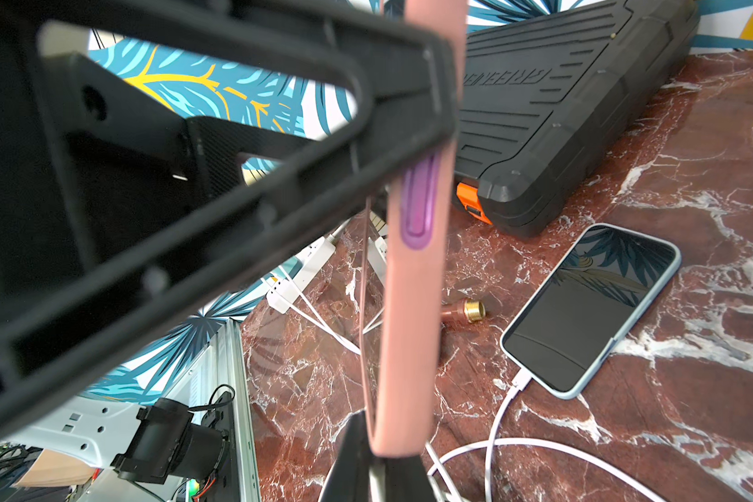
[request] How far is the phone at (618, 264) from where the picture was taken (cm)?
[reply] 27.1
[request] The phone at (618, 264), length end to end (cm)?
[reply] 15.1
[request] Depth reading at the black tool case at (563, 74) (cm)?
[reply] 33.5
